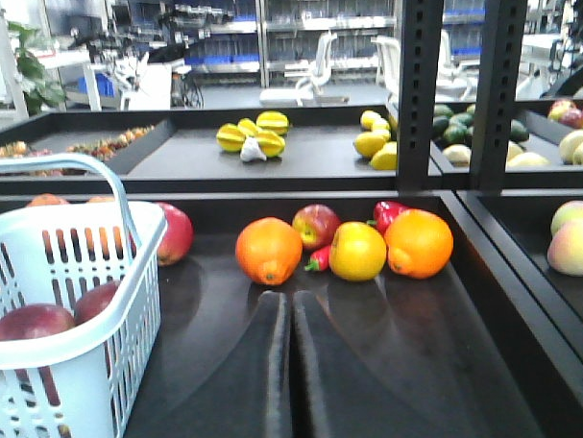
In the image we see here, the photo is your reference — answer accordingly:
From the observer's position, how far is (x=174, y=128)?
1.594m

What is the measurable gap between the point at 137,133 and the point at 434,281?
109.9 centimetres

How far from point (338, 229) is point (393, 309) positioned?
0.457 ft

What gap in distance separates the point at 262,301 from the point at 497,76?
0.764 metres

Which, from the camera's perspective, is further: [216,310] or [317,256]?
[317,256]

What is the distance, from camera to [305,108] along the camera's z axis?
1.548m

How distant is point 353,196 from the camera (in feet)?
2.675

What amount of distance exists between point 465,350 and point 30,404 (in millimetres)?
435

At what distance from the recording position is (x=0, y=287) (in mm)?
524

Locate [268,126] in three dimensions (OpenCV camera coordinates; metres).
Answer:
(-0.072, -0.285, 1.458)

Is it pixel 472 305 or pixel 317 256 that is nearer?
pixel 472 305

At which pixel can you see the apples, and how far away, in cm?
[31,323], 49.3 cm

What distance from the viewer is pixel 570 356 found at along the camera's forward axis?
1.403 feet

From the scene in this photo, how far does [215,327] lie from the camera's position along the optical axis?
592 mm

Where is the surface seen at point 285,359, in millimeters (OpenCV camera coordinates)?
(-1, 30, 102)

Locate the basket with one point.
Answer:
(40, 378)

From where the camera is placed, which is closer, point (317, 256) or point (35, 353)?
point (35, 353)

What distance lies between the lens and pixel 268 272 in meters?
0.649

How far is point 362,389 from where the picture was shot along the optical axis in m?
0.076
